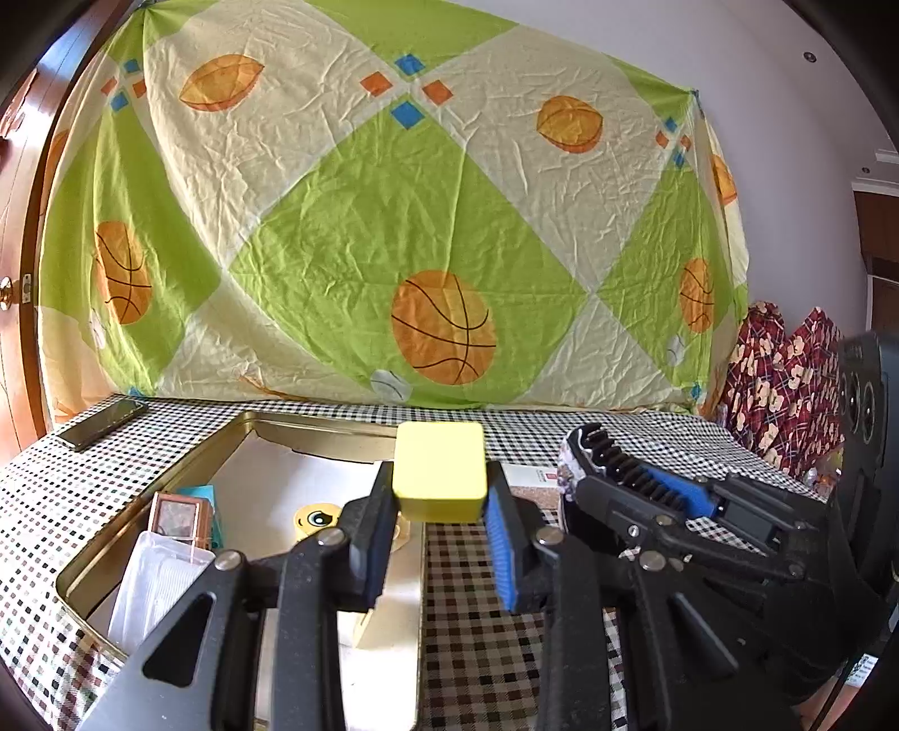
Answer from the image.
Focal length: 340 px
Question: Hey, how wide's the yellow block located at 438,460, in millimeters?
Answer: Roughly 29 millimeters.

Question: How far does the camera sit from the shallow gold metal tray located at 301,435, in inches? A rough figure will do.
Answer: Close to 13 inches.

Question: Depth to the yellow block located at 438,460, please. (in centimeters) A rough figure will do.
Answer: The depth is 11 centimeters.

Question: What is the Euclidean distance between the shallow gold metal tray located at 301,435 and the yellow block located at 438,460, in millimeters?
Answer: ~265 millimeters

